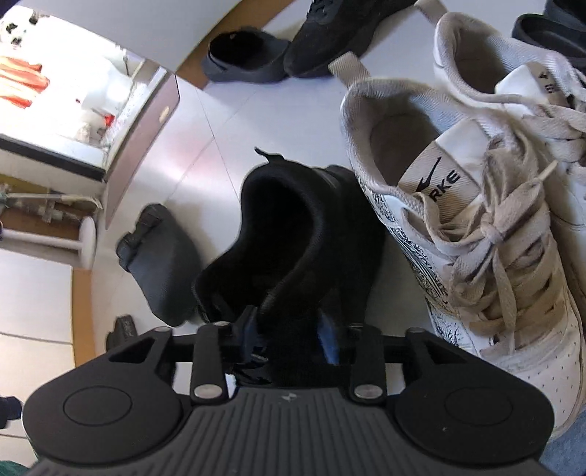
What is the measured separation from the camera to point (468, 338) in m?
0.115

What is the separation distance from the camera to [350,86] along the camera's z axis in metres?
0.141

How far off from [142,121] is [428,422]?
118.3cm

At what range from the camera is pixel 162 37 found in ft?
1.320

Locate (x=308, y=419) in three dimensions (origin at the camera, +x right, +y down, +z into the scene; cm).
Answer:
(0.3, 3.6, 4.9)

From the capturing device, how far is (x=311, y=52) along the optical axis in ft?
0.904

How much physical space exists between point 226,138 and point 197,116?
0.181 metres

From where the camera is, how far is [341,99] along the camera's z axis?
11.34 inches

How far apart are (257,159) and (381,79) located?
250 mm

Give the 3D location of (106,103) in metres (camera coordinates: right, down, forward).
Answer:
(-1.534, -1.203, 1.611)

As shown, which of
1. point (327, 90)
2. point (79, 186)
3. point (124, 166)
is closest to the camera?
point (327, 90)

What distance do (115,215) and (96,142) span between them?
199.6cm

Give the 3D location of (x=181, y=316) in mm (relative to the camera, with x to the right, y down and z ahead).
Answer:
(-156, 95, 351)

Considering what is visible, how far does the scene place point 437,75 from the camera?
0.134 metres

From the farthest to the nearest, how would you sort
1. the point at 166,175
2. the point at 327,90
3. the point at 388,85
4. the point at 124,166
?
the point at 124,166 > the point at 166,175 > the point at 327,90 > the point at 388,85

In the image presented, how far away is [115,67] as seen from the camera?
64.63 inches

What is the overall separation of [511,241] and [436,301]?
0.064m

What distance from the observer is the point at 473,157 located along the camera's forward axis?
0.324 feet

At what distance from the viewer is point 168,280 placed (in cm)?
34.1

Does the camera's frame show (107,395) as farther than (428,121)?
No

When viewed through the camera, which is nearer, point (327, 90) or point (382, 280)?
point (382, 280)

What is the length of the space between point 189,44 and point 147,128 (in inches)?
17.99

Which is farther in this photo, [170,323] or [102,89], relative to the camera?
[102,89]
